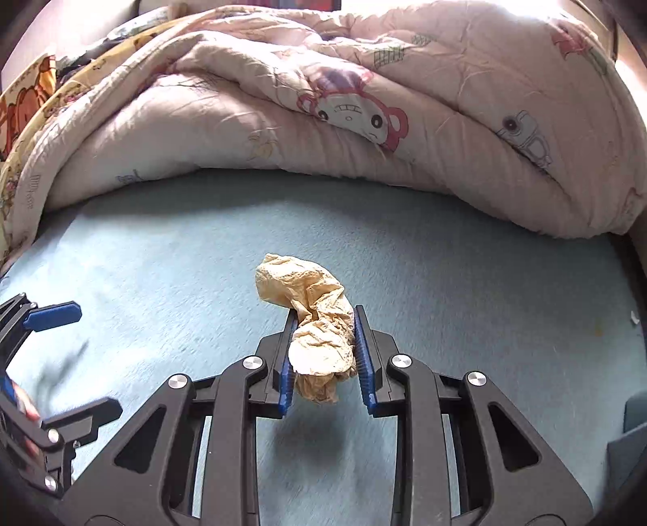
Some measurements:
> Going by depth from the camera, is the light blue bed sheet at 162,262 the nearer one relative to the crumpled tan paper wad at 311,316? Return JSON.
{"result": false}
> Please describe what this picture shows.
A black gripper with blue pads holds a crumpled tan object above a light blue surface, with a rumpled pink cartoon-print quilt behind it and part of another gripper at the left.
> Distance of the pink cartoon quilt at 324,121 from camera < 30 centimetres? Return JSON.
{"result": true}
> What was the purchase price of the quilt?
The price of the quilt cannot be determined from the photo.
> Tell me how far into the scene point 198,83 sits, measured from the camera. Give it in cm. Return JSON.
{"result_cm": 19.9}
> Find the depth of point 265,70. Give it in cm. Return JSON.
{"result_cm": 19.4}
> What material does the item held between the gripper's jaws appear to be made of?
Crumpled tan paper
